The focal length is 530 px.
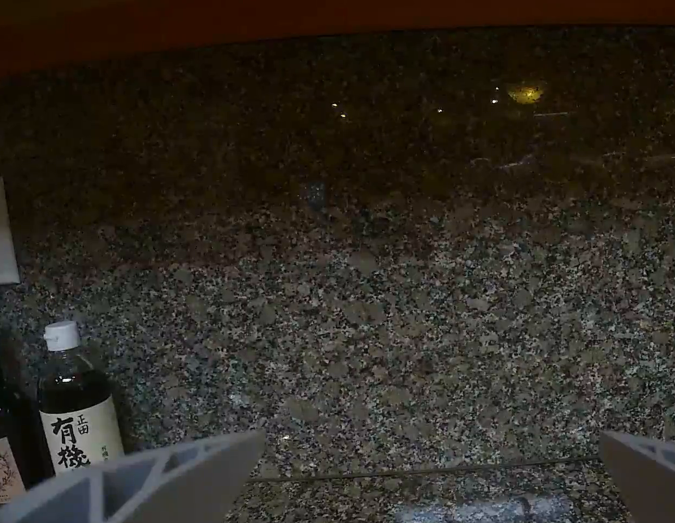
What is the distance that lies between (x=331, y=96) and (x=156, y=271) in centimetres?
24.7

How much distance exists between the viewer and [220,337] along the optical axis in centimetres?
55.7

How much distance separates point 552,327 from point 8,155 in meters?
0.59

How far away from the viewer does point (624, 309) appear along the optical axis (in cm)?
50.2

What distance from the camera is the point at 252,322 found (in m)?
0.55

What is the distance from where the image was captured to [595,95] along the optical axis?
1.569 feet

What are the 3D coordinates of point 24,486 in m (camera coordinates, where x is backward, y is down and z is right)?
(-0.524, 0.225, -0.326)

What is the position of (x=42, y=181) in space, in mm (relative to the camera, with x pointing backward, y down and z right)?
(-557, -83, -305)

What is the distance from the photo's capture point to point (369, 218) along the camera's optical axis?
1.714ft

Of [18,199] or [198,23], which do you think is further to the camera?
[18,199]

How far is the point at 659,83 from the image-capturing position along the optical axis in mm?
469

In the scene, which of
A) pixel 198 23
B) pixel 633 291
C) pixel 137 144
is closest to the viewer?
pixel 198 23

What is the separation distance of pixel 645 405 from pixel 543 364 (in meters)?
0.13

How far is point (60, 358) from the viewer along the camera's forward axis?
50.7 cm

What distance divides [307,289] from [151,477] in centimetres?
44.8

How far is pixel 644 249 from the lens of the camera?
49.1 centimetres

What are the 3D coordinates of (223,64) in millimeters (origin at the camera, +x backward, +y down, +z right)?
(-520, -188, -111)

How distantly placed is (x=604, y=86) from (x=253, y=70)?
339 millimetres

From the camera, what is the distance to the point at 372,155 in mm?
514

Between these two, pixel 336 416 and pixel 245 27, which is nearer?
pixel 245 27

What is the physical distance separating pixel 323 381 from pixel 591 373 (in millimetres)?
285

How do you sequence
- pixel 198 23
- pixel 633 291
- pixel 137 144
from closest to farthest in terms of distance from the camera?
pixel 198 23 → pixel 633 291 → pixel 137 144

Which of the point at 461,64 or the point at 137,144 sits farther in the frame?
the point at 137,144
